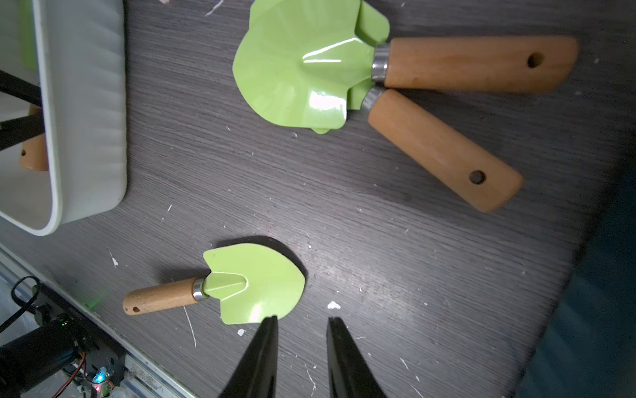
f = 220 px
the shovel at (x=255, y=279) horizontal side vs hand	left
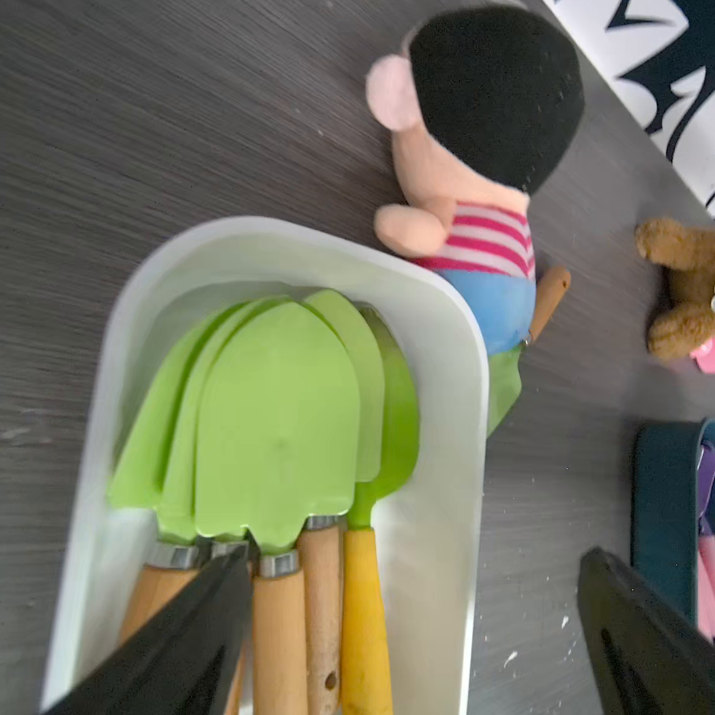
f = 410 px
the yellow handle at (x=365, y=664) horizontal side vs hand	left
